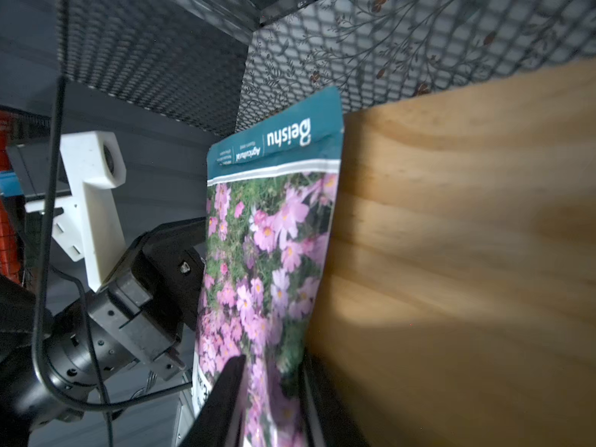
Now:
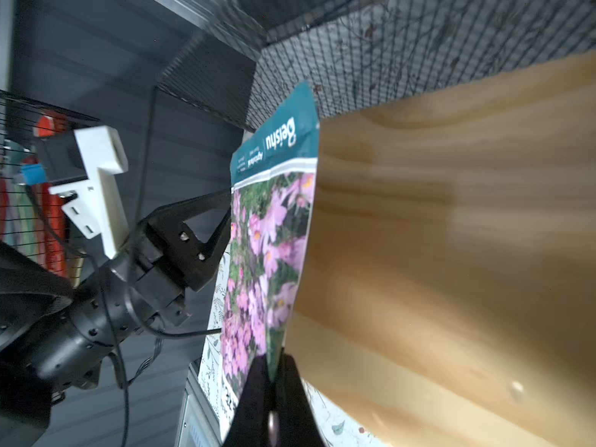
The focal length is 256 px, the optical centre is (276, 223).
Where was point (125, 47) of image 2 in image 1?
[94, 30]
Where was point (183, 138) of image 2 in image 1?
[167, 134]
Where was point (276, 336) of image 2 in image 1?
moved
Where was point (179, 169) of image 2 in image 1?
[163, 168]
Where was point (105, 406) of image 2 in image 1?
[91, 421]
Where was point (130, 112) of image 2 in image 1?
[103, 106]
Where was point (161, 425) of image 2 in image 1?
[154, 436]
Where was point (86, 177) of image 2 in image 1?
moved
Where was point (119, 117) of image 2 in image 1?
[91, 112]
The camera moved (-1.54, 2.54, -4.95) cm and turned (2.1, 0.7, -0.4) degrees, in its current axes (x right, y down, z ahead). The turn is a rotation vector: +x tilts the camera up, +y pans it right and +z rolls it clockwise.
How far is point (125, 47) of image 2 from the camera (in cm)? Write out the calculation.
In image 1: (94, 30)
Lens distortion: small, but non-square pixels can throw off triangulation
Depth by eye ~ 42.9 cm
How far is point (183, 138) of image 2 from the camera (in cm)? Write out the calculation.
In image 1: (167, 134)
Lens distortion: small, but non-square pixels can throw off triangulation
Depth by eye ~ 51.6 cm
